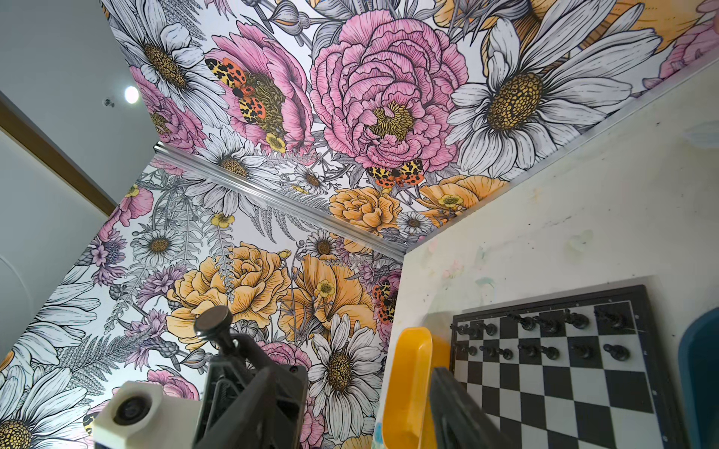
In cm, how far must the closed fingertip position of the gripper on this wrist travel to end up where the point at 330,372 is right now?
80.8

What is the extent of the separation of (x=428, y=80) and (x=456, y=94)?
0.192 ft

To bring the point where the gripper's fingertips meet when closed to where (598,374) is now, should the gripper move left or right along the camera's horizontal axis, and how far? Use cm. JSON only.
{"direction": "right", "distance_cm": 28.9}

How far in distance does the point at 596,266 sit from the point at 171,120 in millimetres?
1040

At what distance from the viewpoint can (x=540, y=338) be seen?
369 millimetres

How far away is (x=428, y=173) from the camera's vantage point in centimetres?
65.1

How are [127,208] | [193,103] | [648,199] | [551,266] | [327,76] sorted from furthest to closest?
1. [127,208]
2. [193,103]
3. [327,76]
4. [551,266]
5. [648,199]

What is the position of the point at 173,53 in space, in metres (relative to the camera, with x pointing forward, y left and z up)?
(0.568, 0.402, 0.391)

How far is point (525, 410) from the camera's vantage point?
353mm

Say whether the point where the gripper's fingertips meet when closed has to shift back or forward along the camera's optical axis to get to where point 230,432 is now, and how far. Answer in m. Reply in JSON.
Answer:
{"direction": "back", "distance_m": 0.032}

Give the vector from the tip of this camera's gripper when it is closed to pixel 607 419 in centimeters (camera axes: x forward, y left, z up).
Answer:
(17.8, -27.9, -13.4)

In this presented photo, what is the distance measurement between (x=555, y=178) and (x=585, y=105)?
0.378 feet

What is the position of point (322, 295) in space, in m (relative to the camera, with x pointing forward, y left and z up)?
(0.889, 0.106, -0.192)

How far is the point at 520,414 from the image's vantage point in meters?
0.357

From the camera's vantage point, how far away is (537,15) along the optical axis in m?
0.351

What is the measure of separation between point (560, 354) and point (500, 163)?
386 millimetres

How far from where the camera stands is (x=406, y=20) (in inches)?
15.65

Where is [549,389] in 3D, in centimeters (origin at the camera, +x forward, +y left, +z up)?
(33.3, -26.3, -18.8)

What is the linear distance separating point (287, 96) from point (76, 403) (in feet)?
2.830

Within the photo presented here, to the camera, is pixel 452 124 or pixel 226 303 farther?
pixel 226 303

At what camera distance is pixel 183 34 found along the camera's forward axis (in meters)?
0.525

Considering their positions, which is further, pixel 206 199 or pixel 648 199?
pixel 206 199

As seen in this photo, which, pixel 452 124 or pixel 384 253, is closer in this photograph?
pixel 452 124

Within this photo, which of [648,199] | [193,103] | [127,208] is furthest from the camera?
[127,208]

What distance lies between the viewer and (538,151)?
520mm

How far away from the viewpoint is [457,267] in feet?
2.112

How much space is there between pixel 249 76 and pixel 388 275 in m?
0.750
